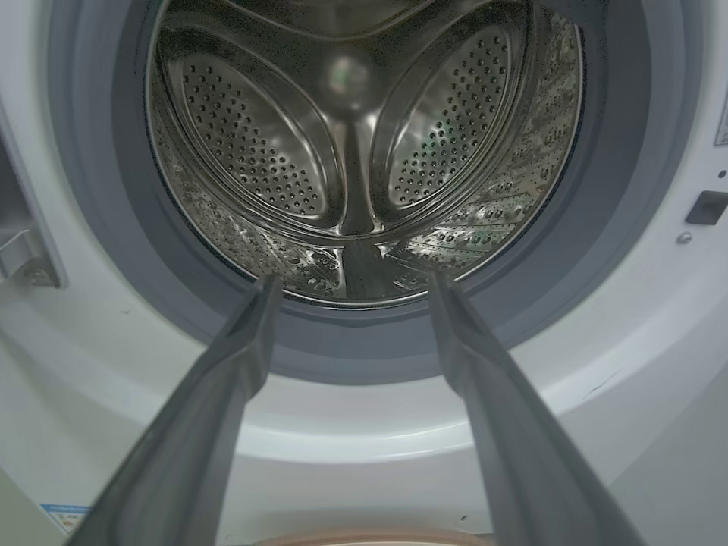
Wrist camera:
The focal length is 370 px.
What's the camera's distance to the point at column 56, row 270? Around 22.0 cm.
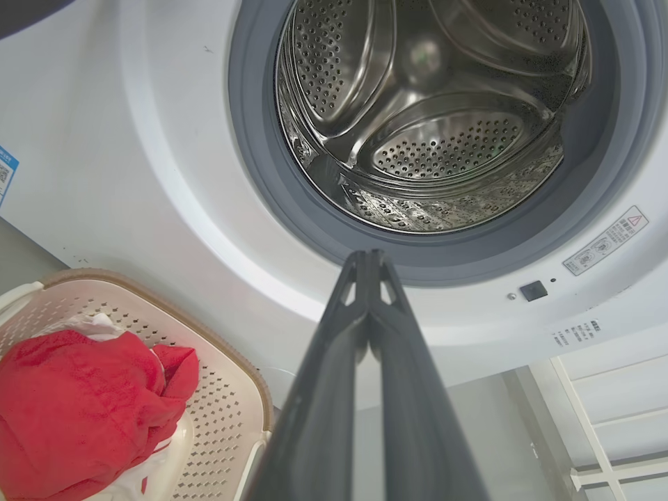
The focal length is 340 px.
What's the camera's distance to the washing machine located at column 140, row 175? Around 34.8 cm.
